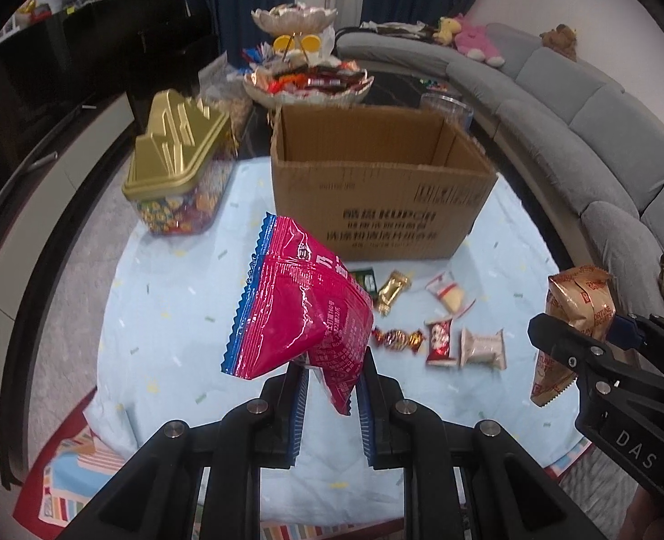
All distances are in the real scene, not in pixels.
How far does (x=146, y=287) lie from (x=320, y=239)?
24.7 cm

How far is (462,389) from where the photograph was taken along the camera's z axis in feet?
0.88

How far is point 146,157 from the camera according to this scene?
27.3 cm

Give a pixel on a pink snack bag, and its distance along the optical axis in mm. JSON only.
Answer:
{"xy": [298, 307], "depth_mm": 82}

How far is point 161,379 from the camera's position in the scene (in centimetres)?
25.5

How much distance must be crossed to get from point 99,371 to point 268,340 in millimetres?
347

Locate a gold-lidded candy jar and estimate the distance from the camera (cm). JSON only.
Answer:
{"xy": [175, 176], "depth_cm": 29.2}

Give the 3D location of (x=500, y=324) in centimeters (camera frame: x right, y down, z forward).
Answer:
(22.4, 7.0, 31.4)

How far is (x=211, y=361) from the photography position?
0.28m

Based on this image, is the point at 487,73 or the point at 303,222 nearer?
the point at 303,222

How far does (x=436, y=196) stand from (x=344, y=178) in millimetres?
98

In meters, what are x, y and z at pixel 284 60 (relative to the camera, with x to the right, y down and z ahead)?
(-0.156, -0.705, 0.730)

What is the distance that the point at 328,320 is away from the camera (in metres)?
0.08

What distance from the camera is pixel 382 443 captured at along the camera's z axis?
0.06 meters

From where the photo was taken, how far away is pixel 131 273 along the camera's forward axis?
1.078 feet

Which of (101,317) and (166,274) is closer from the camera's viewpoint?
(166,274)

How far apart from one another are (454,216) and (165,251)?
388 mm

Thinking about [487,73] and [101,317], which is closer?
[101,317]

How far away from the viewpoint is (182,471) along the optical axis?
0.163ft
